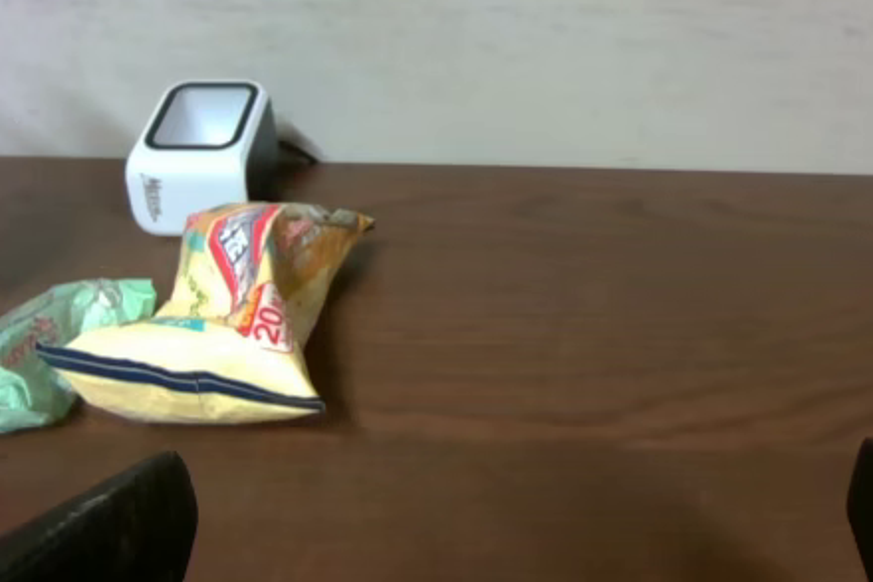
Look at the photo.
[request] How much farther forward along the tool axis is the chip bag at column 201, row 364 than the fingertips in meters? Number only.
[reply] 0.172
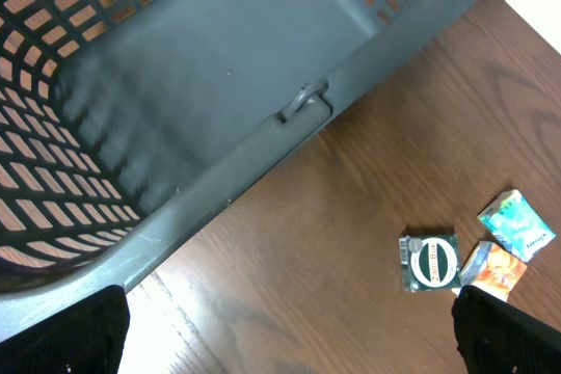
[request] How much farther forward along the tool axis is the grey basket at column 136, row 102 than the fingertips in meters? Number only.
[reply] 0.328
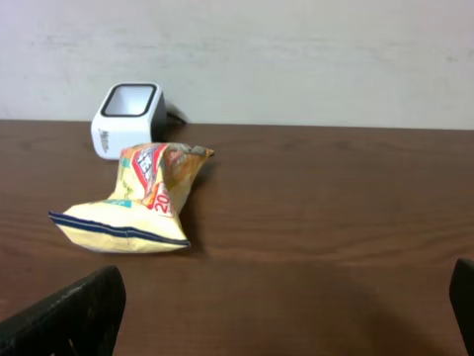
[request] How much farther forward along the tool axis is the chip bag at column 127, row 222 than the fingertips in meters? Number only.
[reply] 0.173
